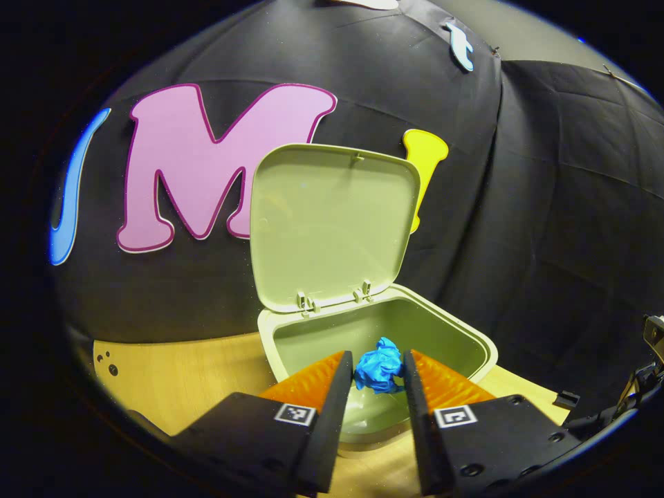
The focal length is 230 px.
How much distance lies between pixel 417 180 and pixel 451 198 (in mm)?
356

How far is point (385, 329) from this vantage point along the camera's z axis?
0.33m

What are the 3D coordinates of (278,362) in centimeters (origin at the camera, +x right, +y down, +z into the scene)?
(-5.1, 10.8, 16.3)

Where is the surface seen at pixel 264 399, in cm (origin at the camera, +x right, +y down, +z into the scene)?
(-3.3, 7.0, 7.0)

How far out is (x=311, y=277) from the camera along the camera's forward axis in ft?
0.79

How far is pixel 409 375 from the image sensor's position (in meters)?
0.10

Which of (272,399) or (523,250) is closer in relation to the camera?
(272,399)

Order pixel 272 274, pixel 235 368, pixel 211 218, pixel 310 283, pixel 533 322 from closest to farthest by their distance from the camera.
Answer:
pixel 272 274, pixel 310 283, pixel 211 218, pixel 235 368, pixel 533 322

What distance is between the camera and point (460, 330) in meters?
0.20

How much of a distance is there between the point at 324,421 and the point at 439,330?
0.22 m

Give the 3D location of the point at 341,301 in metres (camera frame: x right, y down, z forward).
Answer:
(0.010, 0.075, 0.271)

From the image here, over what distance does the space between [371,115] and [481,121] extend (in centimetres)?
37.6

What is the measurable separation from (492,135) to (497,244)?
40.7 cm

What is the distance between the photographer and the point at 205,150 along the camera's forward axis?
0.26 metres

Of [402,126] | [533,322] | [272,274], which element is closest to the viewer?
[272,274]

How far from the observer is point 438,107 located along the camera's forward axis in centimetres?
35.4

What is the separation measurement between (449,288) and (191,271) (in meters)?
0.75

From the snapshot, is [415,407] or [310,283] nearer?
[415,407]

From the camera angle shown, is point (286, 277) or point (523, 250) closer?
point (286, 277)

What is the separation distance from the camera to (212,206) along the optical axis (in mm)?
307

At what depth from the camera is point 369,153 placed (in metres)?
0.19

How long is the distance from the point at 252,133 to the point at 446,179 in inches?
17.49

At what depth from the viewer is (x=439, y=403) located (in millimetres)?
63
